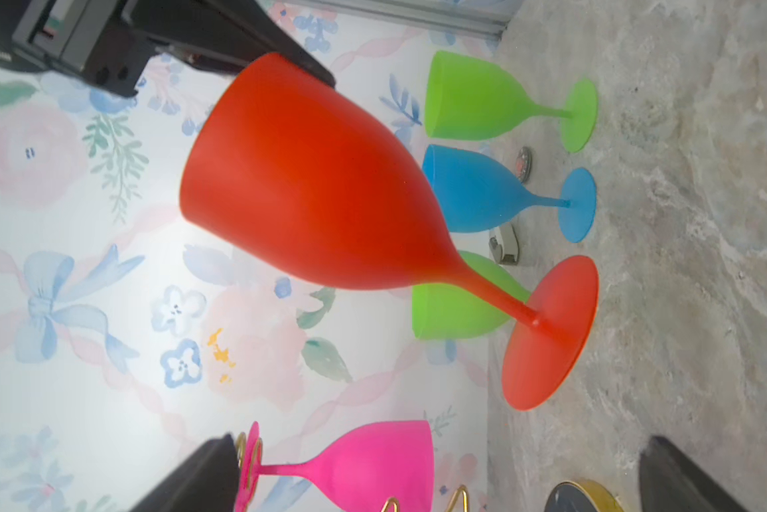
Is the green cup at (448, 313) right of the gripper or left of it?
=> right
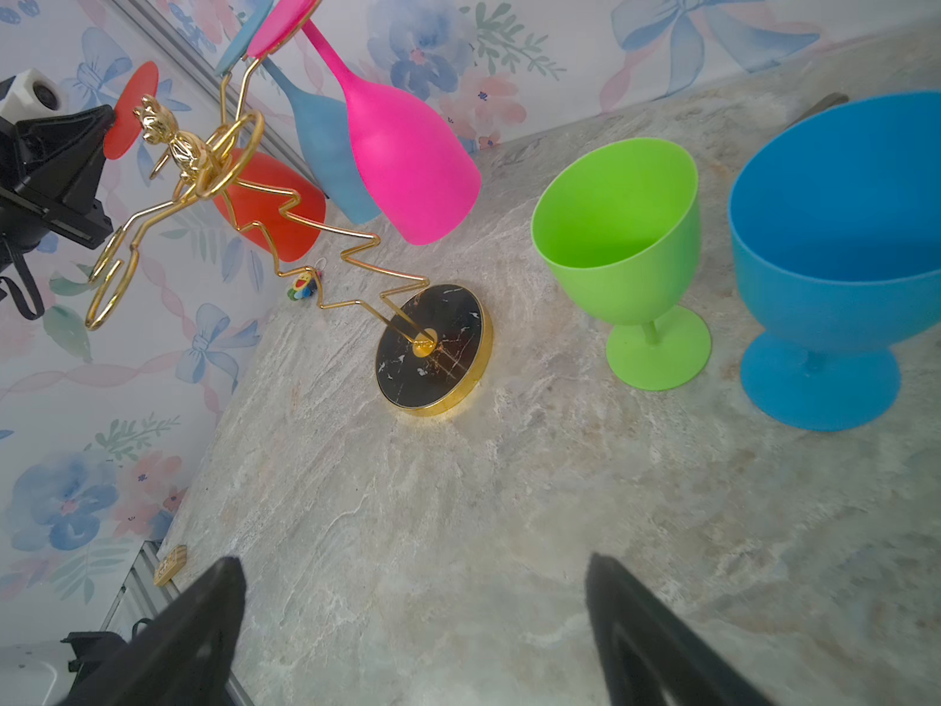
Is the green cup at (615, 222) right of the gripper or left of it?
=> right
